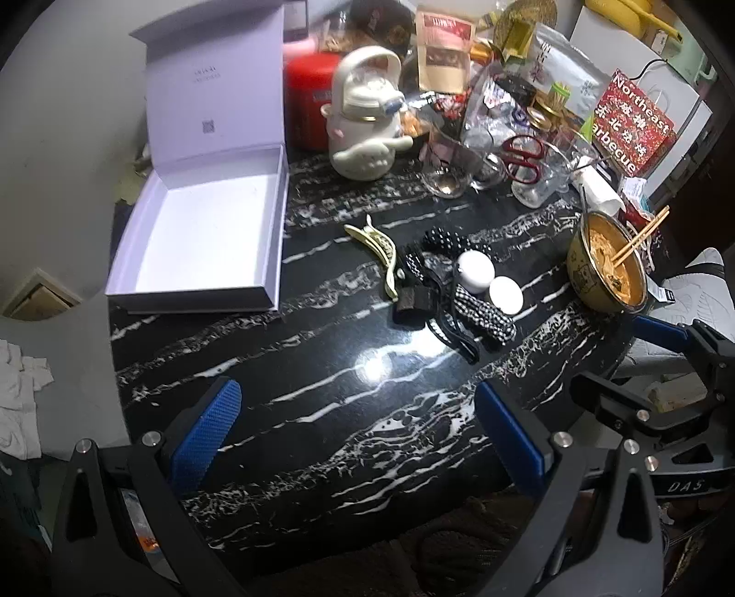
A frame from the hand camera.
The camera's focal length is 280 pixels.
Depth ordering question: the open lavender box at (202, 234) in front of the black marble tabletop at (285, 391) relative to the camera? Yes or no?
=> No.
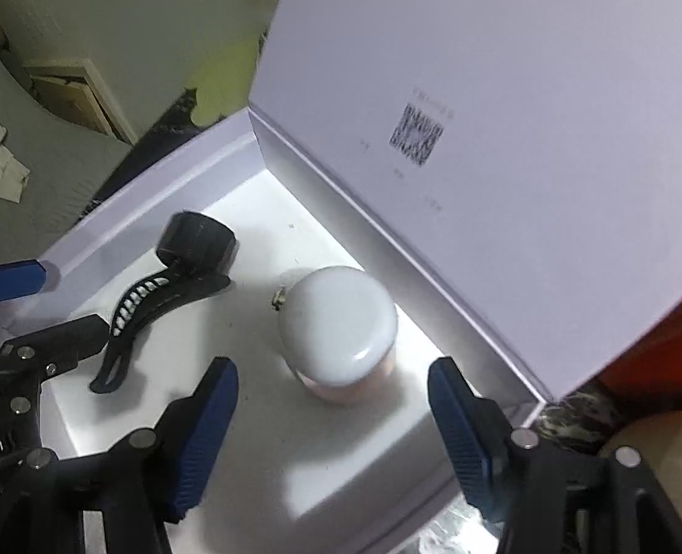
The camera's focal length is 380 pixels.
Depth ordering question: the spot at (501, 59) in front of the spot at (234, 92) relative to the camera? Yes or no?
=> Yes.
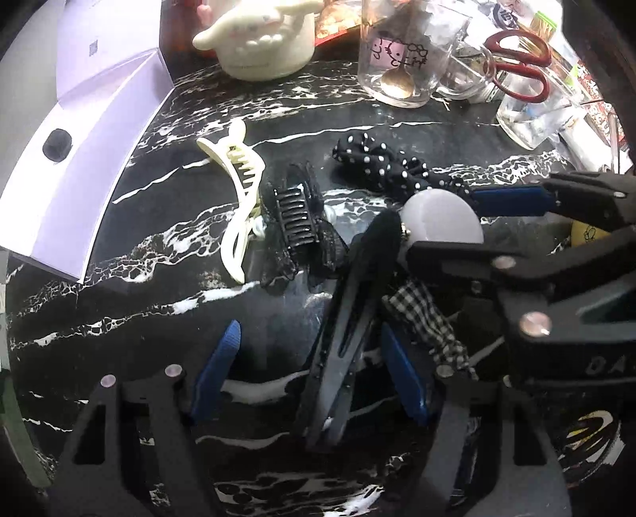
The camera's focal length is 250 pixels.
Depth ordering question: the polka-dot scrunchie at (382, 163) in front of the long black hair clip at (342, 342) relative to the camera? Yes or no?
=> No.
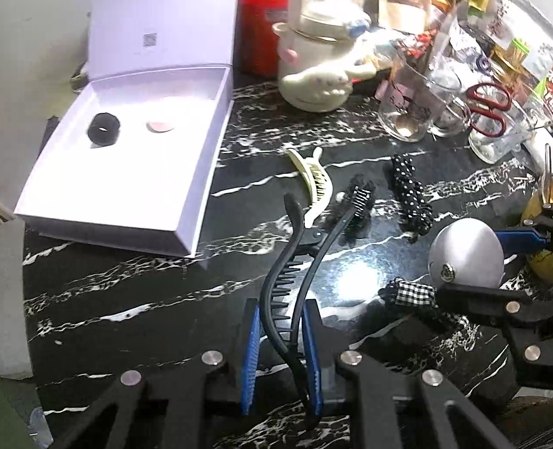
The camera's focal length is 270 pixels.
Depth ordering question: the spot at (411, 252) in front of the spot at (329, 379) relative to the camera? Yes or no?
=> No.
